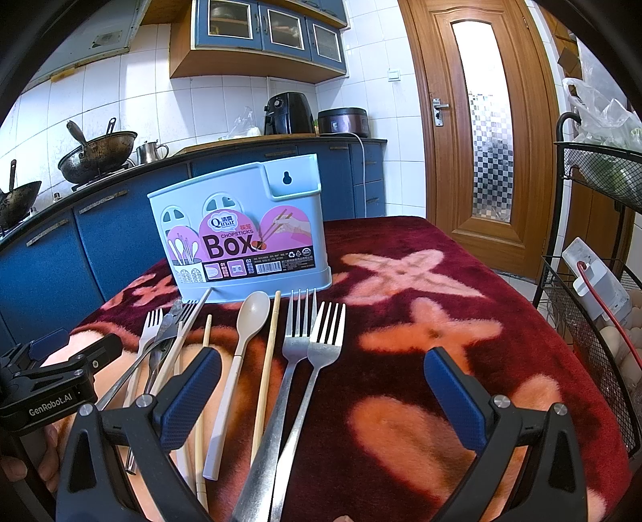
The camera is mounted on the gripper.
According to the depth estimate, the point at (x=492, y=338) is 14.7cm from the camera.
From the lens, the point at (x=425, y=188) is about 138.6cm away.
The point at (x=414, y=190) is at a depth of 143.4cm.
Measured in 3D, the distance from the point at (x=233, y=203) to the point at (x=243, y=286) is 9.0cm.
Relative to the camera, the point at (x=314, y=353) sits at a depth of 16.7cm.
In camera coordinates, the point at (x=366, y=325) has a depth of 18.9cm.
